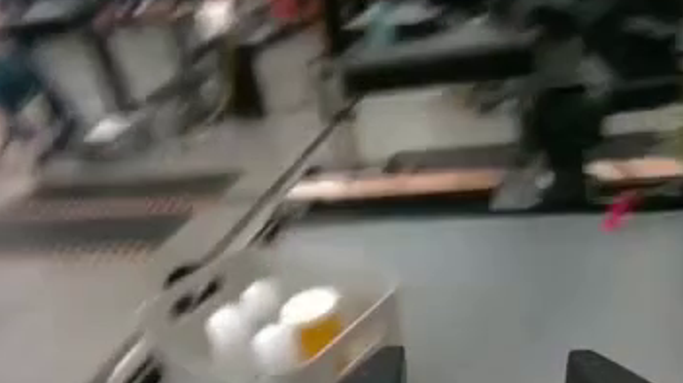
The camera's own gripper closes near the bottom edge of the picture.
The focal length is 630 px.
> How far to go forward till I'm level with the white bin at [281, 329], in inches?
Something like 14 inches.
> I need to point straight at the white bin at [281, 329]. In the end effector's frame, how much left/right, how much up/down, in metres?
Go 0.13 metres to the left and 0.16 metres down.
